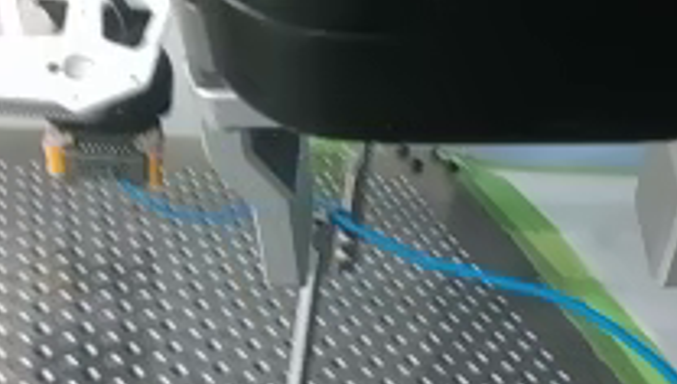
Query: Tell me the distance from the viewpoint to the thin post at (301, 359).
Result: 37.7 cm from the camera.
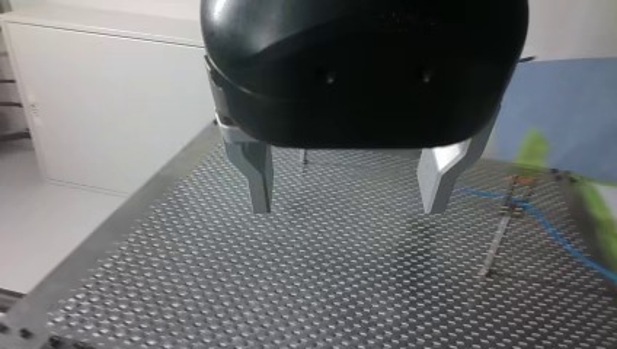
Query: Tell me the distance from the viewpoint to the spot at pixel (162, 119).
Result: 167.6 cm from the camera.
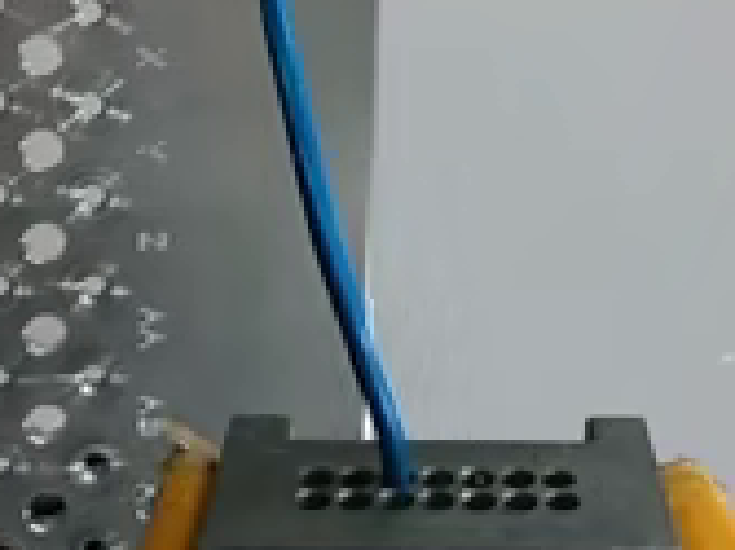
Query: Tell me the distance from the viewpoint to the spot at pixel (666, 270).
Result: 33.1 cm from the camera.
